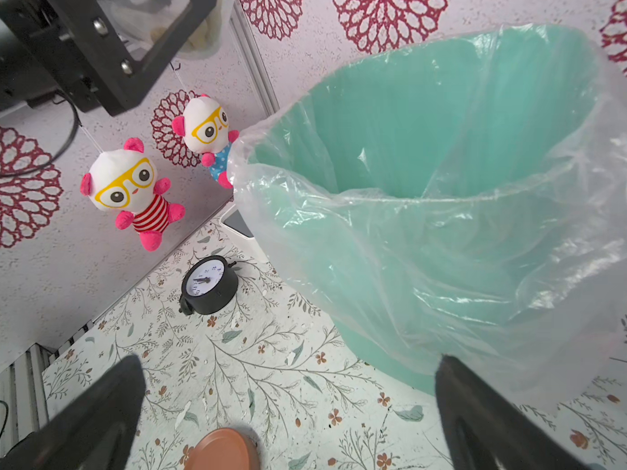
| forward distance from the jaw tips along the gripper's pointing direction to the black alarm clock | 321 millimeters |
| gripper tip distance to the brown lid | 307 millimeters |
| the black alarm clock offset from gripper (L/R) | left 137 millimeters |
